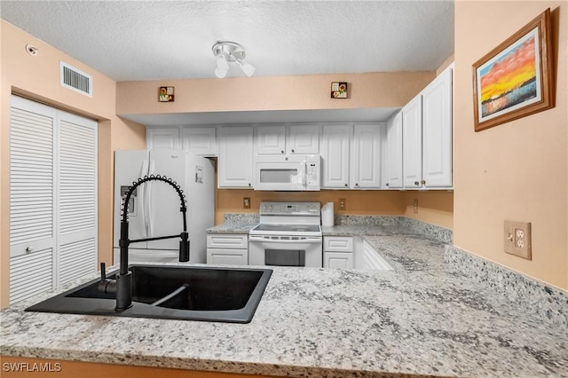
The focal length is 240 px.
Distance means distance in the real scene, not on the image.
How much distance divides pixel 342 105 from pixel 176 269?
6.82 feet

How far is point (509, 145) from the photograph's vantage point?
91 centimetres

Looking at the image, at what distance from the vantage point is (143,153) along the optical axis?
8.34 feet

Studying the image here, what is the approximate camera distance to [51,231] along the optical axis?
208 cm

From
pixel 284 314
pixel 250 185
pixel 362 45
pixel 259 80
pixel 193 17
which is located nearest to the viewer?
pixel 284 314

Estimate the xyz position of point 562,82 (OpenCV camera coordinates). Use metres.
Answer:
(0.84, -0.32, 0.73)

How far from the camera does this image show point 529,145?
829 millimetres

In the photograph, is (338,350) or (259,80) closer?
(338,350)

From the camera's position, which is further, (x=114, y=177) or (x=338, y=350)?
(x=114, y=177)

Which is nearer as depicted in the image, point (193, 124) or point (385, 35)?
point (385, 35)

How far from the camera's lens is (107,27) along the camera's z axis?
1.78 meters

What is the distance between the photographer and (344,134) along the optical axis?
113 inches

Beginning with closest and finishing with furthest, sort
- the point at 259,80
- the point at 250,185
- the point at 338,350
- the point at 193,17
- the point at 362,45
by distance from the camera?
the point at 338,350
the point at 193,17
the point at 362,45
the point at 259,80
the point at 250,185

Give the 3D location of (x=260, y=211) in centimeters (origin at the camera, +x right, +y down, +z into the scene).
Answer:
(-31, 30, 318)

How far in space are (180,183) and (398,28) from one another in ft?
7.62

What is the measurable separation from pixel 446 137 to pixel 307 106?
1.35m

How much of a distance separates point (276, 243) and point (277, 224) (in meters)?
0.58

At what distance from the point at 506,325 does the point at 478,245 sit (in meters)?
0.44

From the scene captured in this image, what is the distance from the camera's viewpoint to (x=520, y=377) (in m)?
0.52

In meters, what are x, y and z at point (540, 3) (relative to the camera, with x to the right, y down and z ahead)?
(0.84, -0.61, 0.79)

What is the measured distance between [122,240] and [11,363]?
381 mm

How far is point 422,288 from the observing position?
0.99m

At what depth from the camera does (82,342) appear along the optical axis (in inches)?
25.1
